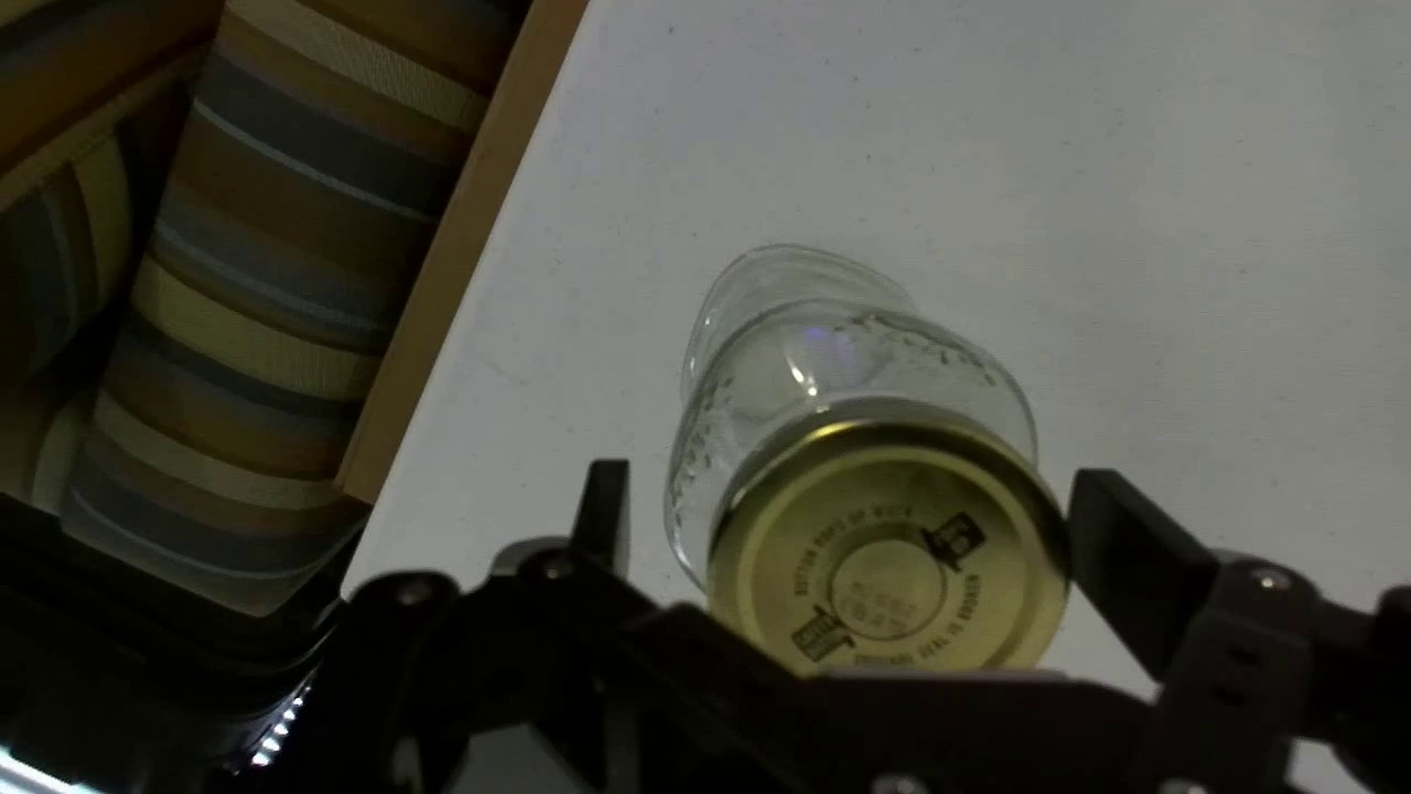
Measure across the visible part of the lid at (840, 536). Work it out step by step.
Real size ≈ 6.2 cm
Endpoints: (714, 539), (1065, 531)
Size in the image = √((1065 − 714)² + (539 − 531)²) = 351 px
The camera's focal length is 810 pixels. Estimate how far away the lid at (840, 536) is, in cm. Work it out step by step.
Depth = focal length × real size ÷ size in the image = 810 × 6.2 ÷ 351 = 14.3 cm
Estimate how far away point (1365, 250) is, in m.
0.299
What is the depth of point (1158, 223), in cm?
29.8
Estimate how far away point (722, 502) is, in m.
0.150
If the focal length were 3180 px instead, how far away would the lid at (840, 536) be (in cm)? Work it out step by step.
Depth = focal length × real size ÷ size in the image = 3180 × 6.2 ÷ 351 = 56.2 cm
